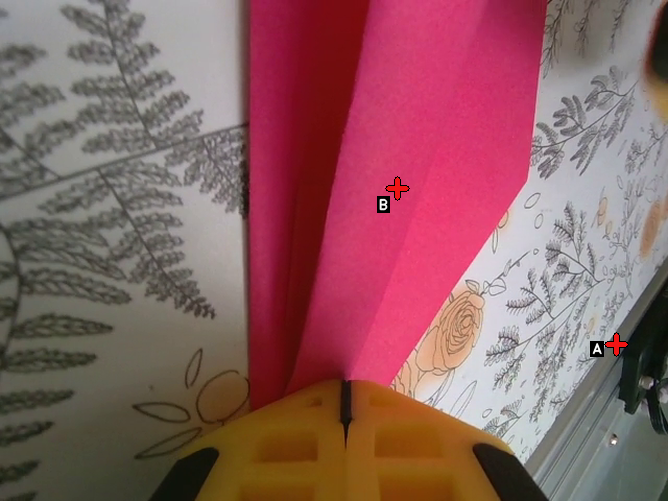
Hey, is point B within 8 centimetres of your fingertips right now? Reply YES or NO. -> YES
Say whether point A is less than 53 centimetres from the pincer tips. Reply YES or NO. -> YES
